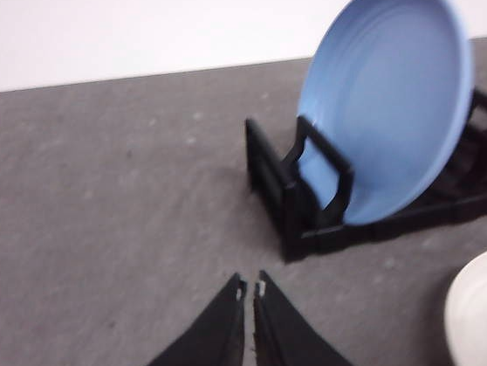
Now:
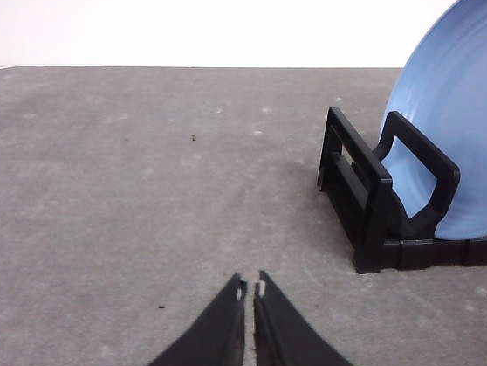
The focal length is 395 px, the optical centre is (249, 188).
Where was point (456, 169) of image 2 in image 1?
[351, 165]
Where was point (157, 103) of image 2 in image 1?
[91, 122]
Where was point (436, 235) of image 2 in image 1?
[345, 222]
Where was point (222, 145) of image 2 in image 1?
[158, 158]
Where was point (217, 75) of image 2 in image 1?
[148, 84]
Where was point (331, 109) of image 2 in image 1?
[247, 120]
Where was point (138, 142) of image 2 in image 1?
[75, 167]
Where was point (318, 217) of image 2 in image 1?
[250, 216]
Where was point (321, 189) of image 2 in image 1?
[251, 190]
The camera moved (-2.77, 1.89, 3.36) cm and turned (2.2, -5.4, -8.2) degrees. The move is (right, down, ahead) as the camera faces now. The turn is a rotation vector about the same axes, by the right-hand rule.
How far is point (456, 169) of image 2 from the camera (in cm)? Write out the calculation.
In image 1: (351, 165)
Lens distortion: small
Without the rotation = (351, 165) rotated by (-2.2, 5.4, 8.2) degrees = (393, 198)
Disparity in x = 393 − 456 = -63 px
Pixels from centre = 393 − 249 = 144 px
Depth = (focal length × move right − pixels from centre × move ahead) ÷ disparity = (395 × (-2.77) − 144 × 3.36) ÷ (-63) = (-1094.15 − 483.84) ÷ (-63) = -1577.99 ÷ (-63) = 25.0 cm
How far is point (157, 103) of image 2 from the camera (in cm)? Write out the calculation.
In image 1: (91, 122)
Lens distortion: small
Without the rotation = (91, 122) rotated by (-2.2, 5.4, 8.2) degrees = (143, 121)
Disparity in y = 121 − 103 = 18 px
Pixels from centre = 121 − 188 = -67 px
Depth = (focal length × move down − pixels from centre × move ahead) ÷ disparity = (395 × 1.89 − (-67) × 3.36) ÷ 18 = (746.55 − (-225.12)) ÷ 18 = 971.67 ÷ 18 = 54.0 cm
